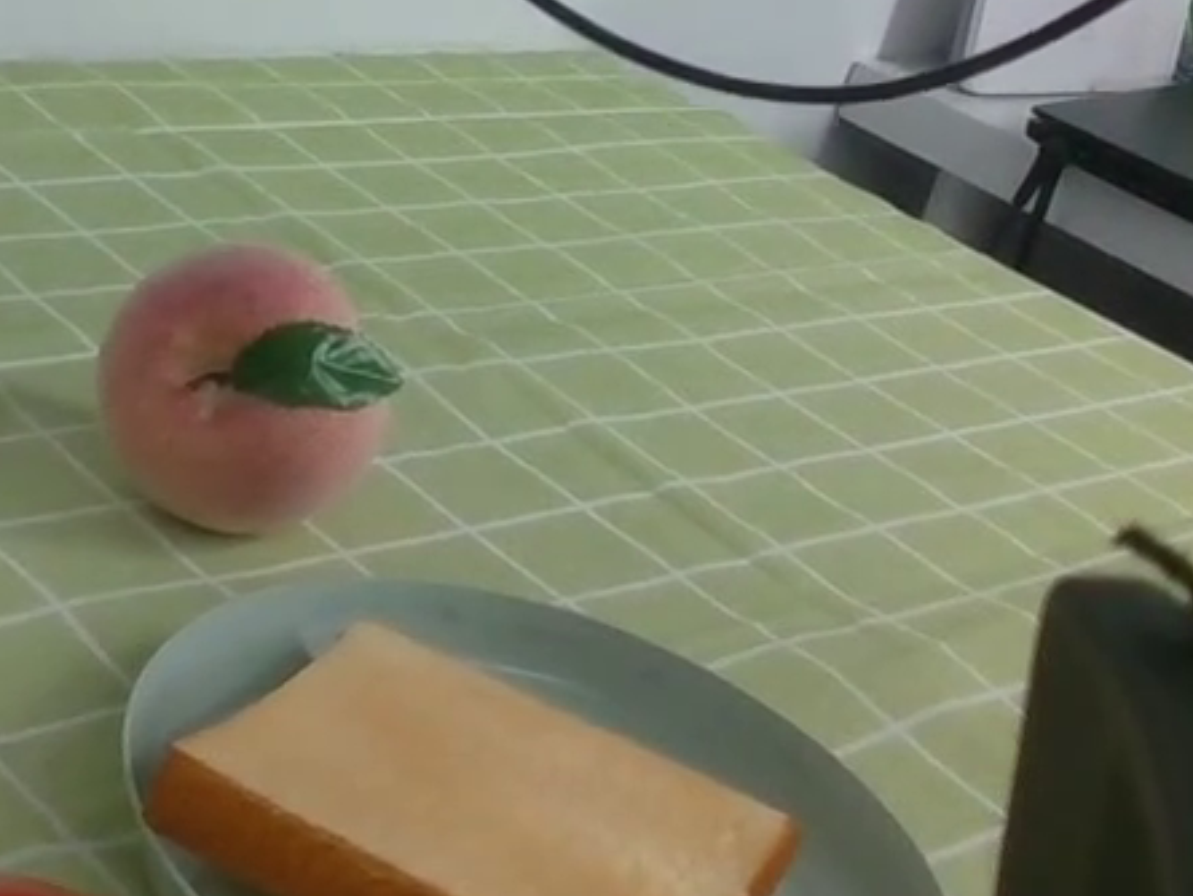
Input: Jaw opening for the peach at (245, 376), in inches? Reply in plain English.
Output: To fit around the peach at (245, 376), the fingers should spread 2.9 inches.
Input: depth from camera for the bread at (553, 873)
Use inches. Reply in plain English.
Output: The z-distance from the camera to the bread at (553, 873) is 19.3 inches.
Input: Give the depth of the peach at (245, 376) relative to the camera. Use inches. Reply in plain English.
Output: The depth at the peach at (245, 376) is 24.6 inches.
